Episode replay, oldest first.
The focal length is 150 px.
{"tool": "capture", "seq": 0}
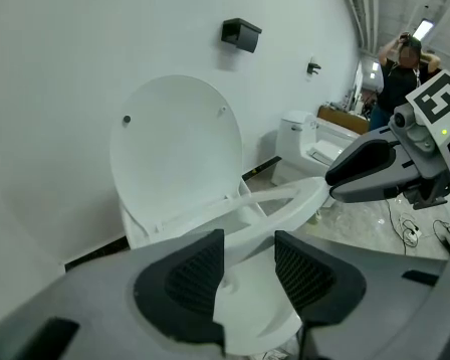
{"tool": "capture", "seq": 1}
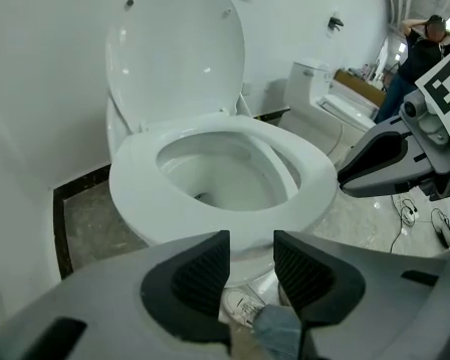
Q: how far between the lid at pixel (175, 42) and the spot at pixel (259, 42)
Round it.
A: 28 in
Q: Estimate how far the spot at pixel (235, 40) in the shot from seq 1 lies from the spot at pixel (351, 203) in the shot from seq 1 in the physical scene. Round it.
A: 44 in
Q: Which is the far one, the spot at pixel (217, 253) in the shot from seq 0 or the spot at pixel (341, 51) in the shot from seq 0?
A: The spot at pixel (341, 51) in the shot from seq 0
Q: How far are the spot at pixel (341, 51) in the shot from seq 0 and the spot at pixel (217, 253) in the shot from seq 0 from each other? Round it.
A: 126 in
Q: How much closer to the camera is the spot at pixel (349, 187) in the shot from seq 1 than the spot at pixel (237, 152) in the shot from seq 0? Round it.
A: 14 in
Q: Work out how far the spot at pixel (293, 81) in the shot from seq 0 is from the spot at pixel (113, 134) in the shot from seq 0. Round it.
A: 56 in
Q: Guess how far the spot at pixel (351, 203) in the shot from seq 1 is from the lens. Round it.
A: 32 in
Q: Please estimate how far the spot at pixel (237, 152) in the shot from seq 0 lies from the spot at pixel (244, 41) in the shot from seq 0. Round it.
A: 21 in
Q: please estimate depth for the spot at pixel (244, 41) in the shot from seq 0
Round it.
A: 21 in
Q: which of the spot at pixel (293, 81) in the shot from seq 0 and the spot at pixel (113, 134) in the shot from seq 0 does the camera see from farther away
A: The spot at pixel (293, 81) in the shot from seq 0
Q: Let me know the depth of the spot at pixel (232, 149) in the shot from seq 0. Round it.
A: 19 in
